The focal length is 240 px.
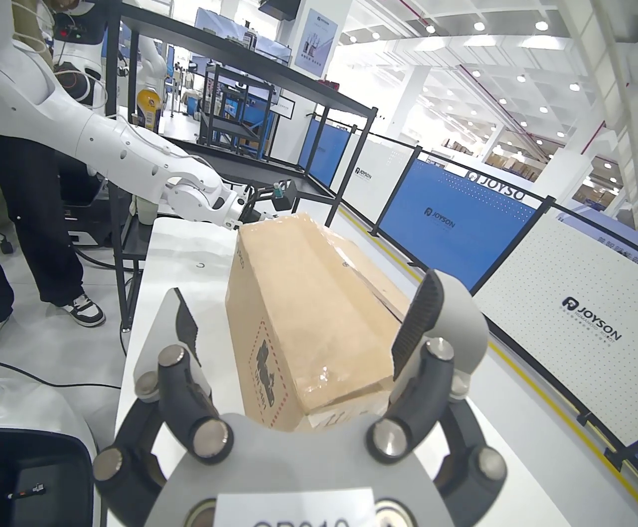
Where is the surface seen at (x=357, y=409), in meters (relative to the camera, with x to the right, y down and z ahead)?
(0.046, 0.129, 0.220)

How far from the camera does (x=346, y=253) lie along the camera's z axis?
0.38 metres

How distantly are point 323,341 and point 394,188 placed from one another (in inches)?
124.37

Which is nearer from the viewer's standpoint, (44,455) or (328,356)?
(328,356)

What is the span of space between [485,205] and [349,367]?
2641 mm

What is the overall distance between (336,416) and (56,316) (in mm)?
1273

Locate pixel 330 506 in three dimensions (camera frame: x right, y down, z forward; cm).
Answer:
(0.5, 5.3, 5.3)

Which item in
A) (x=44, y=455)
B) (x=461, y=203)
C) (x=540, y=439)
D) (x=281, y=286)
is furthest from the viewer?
(x=461, y=203)

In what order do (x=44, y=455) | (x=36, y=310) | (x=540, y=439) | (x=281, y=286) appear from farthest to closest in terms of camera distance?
(x=540, y=439)
(x=36, y=310)
(x=44, y=455)
(x=281, y=286)

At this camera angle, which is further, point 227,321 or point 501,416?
point 501,416

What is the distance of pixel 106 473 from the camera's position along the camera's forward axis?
0.197 feet

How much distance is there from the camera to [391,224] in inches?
121.96

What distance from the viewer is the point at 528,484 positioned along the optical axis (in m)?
0.35

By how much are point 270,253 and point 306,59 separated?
437.4 cm

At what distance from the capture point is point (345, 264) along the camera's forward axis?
0.31 m

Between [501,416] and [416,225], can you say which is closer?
[501,416]

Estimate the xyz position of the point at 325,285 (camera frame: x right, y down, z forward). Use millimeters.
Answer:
(19, 22, 281)

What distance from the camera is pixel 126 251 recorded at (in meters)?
0.77

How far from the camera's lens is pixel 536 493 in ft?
1.13

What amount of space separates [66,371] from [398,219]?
3.11m

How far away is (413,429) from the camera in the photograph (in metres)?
0.06

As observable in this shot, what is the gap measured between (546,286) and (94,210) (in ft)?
9.64

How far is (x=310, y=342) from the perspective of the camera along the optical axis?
22.6 cm
